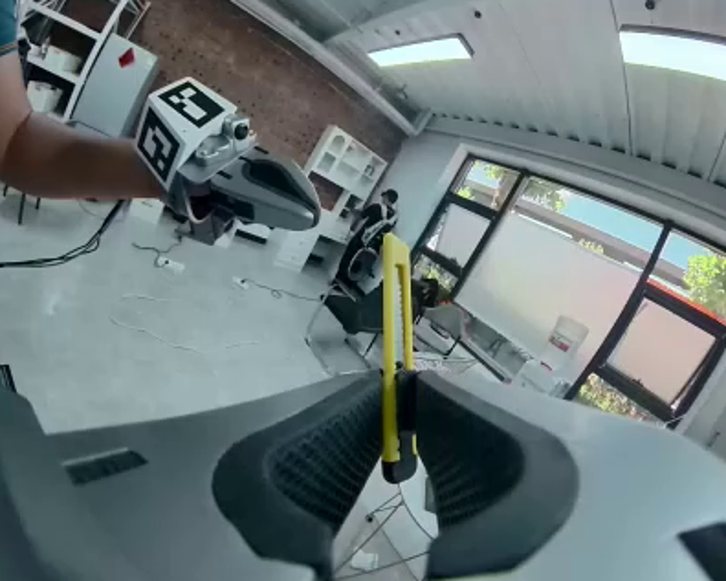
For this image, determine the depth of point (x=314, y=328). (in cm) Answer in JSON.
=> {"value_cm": 319.8}
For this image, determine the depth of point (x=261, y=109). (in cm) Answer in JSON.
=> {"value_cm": 343.0}
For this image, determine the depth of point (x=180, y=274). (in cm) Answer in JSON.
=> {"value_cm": 259.6}
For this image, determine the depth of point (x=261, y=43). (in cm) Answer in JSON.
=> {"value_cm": 287.4}
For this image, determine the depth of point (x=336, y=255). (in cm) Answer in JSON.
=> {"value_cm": 508.3}
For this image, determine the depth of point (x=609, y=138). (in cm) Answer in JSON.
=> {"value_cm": 196.6}
